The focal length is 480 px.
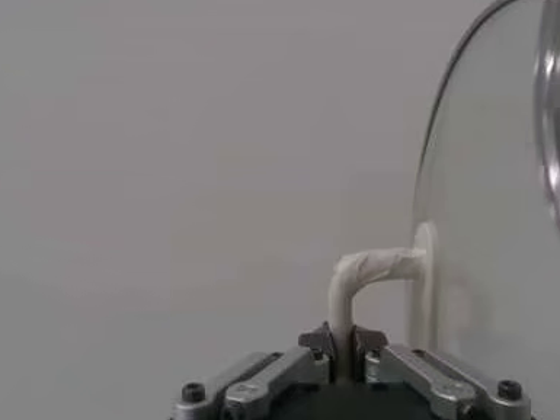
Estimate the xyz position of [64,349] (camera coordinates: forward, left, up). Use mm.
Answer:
(570, 251, -164)

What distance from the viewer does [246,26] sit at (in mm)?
555

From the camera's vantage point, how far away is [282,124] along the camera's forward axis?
55.3 cm

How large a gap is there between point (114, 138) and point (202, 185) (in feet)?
0.379

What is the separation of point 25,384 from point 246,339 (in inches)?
10.55

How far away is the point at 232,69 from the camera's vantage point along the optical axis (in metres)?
0.556

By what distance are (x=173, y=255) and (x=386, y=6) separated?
375 millimetres

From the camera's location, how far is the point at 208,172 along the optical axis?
55.8cm

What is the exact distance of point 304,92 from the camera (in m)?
0.552

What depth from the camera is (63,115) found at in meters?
0.569

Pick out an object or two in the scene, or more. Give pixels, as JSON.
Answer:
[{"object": "cover", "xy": [499, 176]}]

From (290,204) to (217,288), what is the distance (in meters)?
0.128

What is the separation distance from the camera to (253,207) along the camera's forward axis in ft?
1.819

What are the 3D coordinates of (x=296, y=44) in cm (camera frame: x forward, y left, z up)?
(55.3, -1.9, 18.9)

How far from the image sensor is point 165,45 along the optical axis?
0.559 m
